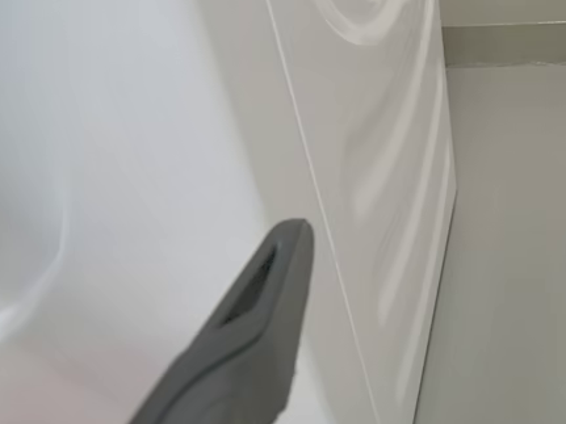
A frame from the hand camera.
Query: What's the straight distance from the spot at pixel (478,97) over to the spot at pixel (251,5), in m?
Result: 0.811m
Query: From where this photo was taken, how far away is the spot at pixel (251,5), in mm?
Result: 254mm
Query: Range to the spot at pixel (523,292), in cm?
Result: 65.7cm
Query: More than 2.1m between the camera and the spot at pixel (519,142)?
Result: no
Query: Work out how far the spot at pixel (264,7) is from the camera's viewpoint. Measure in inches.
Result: 10.4in
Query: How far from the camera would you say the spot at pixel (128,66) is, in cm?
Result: 24.2cm
